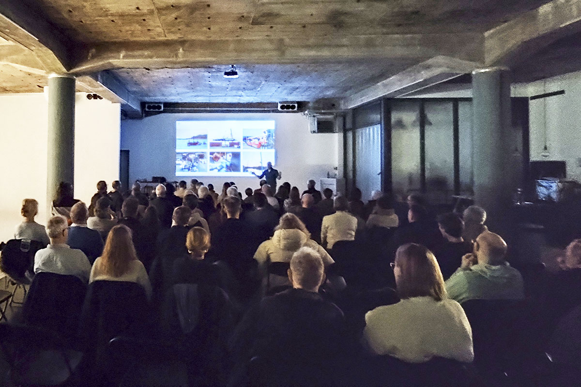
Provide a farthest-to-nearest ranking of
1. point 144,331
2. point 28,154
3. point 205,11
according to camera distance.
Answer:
point 28,154 → point 205,11 → point 144,331

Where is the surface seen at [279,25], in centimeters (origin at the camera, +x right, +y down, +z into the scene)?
(-15, -216, 547)

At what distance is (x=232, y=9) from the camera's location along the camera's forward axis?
193 inches

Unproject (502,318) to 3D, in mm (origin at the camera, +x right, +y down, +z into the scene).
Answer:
(1126, 661, 2256)

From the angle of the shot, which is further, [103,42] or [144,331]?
[103,42]

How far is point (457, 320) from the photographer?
6.37ft

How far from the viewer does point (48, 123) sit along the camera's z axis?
6488 millimetres

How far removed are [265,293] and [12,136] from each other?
29.7 feet

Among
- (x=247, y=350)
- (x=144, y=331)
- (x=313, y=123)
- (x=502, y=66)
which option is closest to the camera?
(x=247, y=350)

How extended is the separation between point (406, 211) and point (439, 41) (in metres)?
3.78

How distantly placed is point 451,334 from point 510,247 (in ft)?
15.6

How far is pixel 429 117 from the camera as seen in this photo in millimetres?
10344

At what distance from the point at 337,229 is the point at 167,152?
30.1ft

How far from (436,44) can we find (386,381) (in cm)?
522

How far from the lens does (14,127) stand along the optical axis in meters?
9.44

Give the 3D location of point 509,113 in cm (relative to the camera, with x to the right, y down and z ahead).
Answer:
(315, -115, 612)

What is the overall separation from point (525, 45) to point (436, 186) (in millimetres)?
5181

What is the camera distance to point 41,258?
3023 mm

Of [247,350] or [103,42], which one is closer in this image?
[247,350]

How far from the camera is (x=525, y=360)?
2.30 meters

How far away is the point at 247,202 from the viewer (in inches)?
248

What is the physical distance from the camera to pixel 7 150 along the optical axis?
31.0 feet

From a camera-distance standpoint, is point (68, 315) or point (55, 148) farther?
point (55, 148)
